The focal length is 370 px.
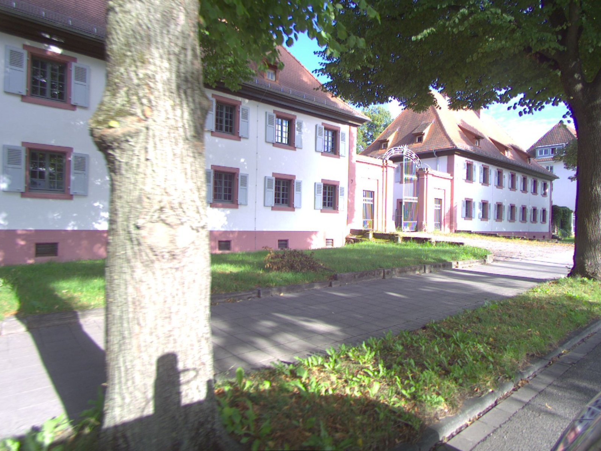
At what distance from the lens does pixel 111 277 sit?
732 centimetres

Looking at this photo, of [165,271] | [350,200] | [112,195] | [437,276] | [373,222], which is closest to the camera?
[165,271]

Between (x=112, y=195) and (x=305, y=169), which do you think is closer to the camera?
(x=112, y=195)

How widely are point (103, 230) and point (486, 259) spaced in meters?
13.1

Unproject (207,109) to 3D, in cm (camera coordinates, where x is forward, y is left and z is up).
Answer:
(232, 58, 70)

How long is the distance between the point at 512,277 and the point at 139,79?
32.4 feet

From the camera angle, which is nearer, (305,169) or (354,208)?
(305,169)

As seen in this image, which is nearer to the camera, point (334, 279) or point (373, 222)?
point (334, 279)

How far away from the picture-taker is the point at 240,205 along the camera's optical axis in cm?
1666

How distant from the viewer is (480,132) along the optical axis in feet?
120

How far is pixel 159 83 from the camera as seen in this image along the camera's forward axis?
6.45 feet

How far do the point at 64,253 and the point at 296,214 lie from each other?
33.0 feet

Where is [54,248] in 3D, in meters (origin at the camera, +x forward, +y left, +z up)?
(12.24, 8.08, -0.74)

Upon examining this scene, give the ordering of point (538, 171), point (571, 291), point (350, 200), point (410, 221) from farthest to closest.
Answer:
point (538, 171) → point (410, 221) → point (350, 200) → point (571, 291)

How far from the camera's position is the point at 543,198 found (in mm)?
41617

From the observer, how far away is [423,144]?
30.9 metres

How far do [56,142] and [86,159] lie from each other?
0.98 metres

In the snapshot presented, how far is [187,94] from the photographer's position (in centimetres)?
203

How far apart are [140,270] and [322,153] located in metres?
13.3

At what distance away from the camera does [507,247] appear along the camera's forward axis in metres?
17.6

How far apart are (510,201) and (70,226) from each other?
36.2 meters

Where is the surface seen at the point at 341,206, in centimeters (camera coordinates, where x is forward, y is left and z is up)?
(2074, -229, 104)

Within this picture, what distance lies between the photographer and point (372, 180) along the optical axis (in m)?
23.1
